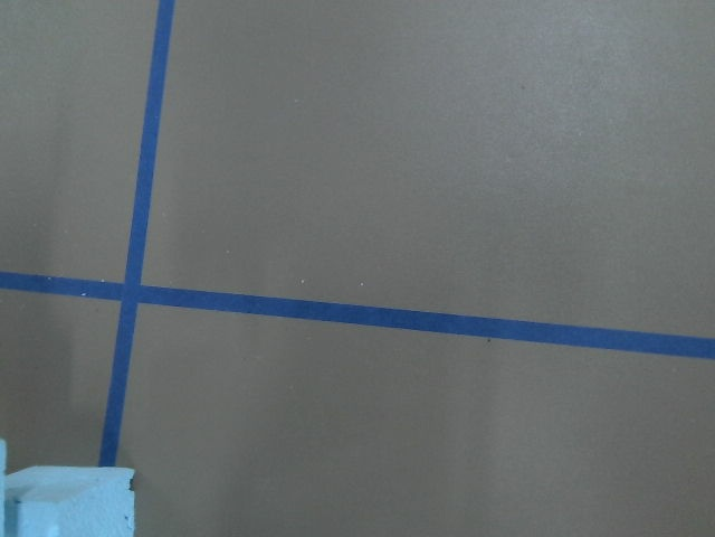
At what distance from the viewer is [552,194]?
27.2 cm

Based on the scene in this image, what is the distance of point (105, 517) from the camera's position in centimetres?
25.6

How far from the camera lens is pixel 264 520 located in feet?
0.90

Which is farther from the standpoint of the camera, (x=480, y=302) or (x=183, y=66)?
(x=183, y=66)

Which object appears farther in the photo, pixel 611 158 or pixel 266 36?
pixel 266 36

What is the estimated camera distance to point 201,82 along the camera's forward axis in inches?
11.90

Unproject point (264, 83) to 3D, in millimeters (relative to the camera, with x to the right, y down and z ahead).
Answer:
(-54, -106, 298)

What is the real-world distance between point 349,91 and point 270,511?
234 millimetres

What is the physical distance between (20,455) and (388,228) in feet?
0.81

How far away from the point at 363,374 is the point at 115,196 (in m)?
0.18

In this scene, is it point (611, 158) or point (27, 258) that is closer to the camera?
point (611, 158)

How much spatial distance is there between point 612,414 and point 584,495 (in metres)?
0.04

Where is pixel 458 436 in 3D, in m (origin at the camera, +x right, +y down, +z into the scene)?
(0.052, 0.088, 0.266)

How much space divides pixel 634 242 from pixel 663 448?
0.339ft

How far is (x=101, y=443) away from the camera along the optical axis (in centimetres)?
28.8

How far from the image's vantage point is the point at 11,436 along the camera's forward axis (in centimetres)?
29.5

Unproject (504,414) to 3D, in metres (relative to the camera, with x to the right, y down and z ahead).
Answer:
(0.075, 0.076, 0.265)

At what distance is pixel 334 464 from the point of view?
27.2 centimetres

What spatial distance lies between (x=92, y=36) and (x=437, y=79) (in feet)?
0.69

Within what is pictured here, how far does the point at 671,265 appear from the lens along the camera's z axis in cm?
26.2

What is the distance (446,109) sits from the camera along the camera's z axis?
28.4cm
